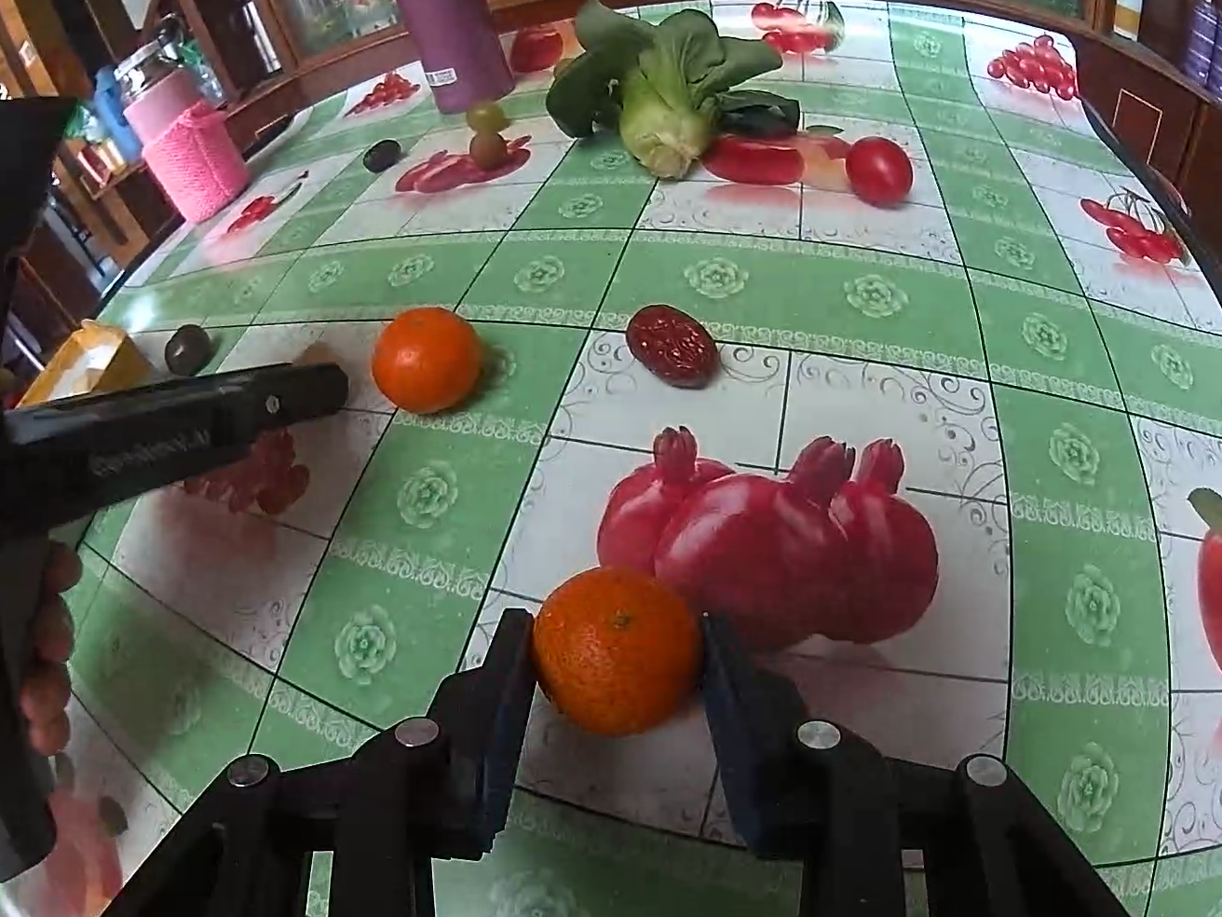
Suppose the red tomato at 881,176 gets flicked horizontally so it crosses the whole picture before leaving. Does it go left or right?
Left.

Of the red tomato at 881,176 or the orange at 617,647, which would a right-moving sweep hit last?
The red tomato.

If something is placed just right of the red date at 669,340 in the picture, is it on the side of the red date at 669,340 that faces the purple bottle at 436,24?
No.

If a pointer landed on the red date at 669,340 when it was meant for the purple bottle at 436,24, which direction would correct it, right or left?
Left.

